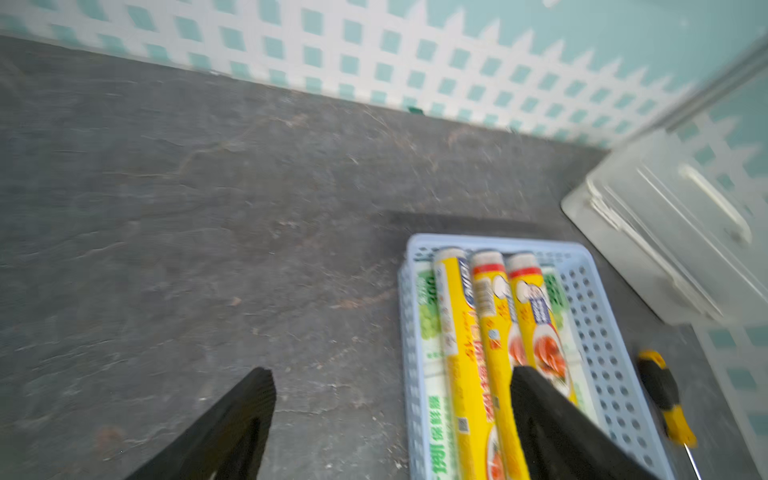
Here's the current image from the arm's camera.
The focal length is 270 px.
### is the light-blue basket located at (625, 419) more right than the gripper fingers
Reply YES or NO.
YES

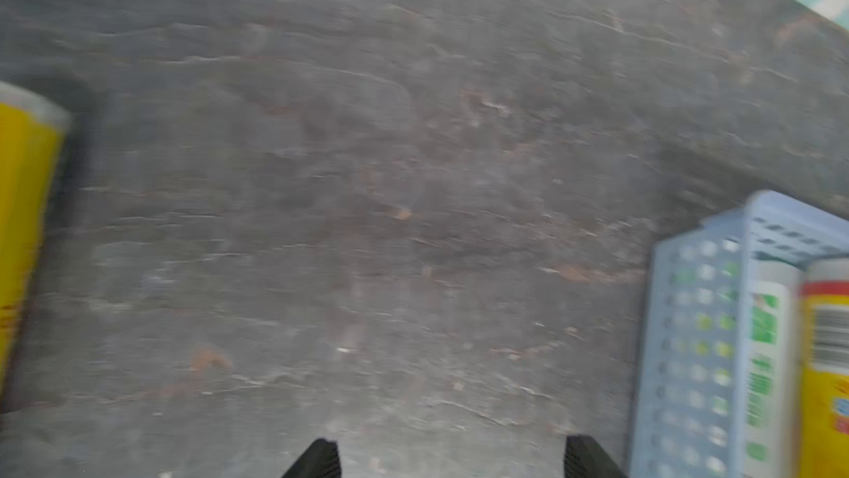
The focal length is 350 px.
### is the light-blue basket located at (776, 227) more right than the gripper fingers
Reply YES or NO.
YES

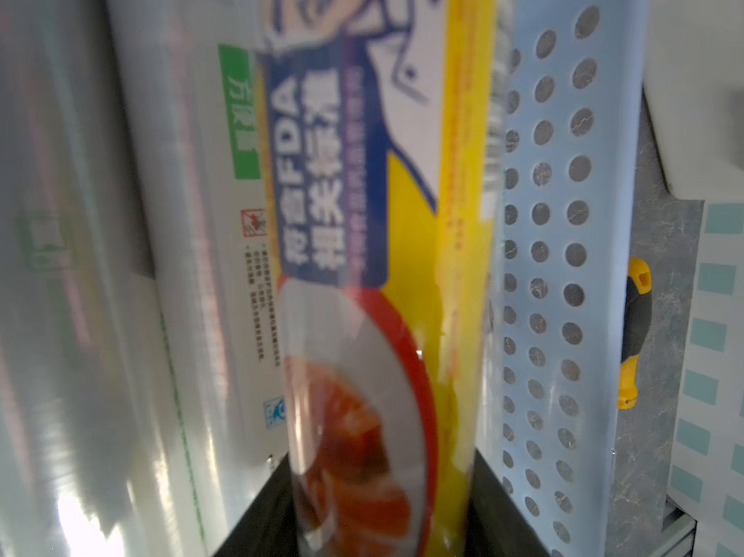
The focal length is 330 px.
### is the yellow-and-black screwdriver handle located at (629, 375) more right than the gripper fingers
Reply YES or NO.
YES

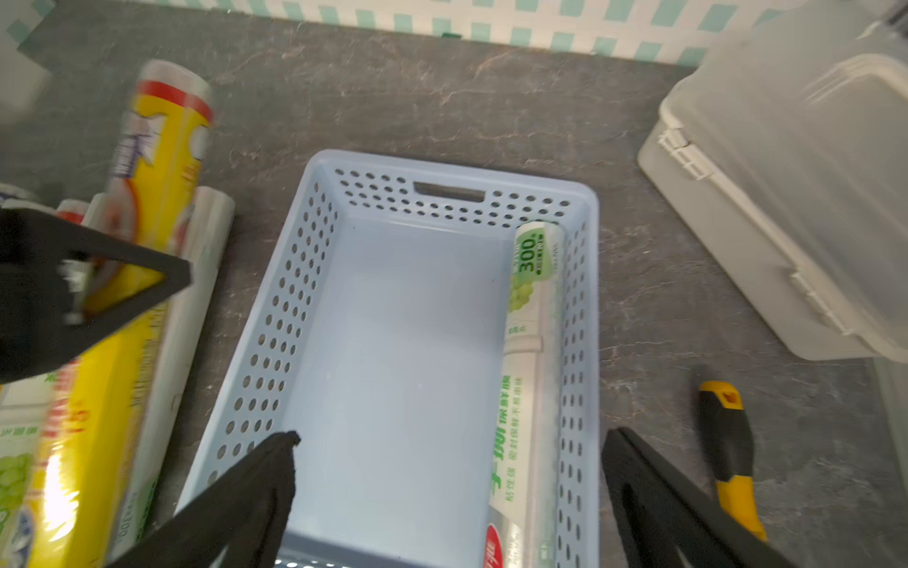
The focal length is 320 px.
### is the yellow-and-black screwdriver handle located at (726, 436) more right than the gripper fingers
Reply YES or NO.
YES

